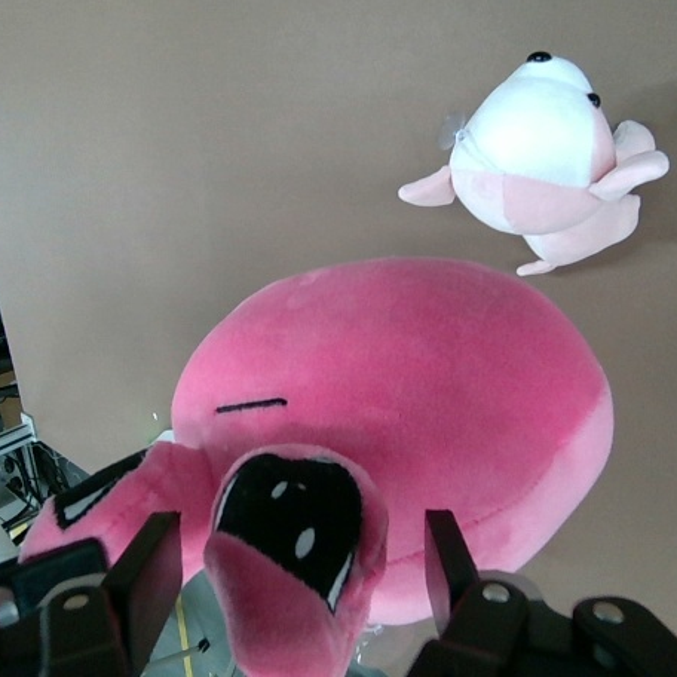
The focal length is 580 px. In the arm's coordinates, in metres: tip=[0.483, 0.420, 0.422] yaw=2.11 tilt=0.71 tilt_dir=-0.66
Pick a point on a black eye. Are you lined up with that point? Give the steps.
Black eye: pixel (291, 521)
Where the gripper would land if lowered straight down: (301, 532)
Offset right in the image ≈ -0.002 m
Offset up in the image ≈ 0.003 m
Image right, in the arm's axes = (cos(yaw), sin(yaw)) = (cos(2.11), sin(2.11)) = (-0.513, 0.858)
Image up, in the arm's axes = (-sin(yaw), cos(yaw)) = (-0.858, -0.513)
Move = offset right · image right + offset up · image up = -0.002 · (-0.513, 0.858) + 0.003 · (-0.858, -0.513) = (-0.002, -0.003) m
New position = tip + move = (0.483, 0.420) + (-0.002, -0.003) = (0.481, 0.417) m
Length of the move = √((-0.002)² + (-0.003)²) = 0.004 m
Lined up (within 0.02 m)? 0.004 < 0.02, so yes
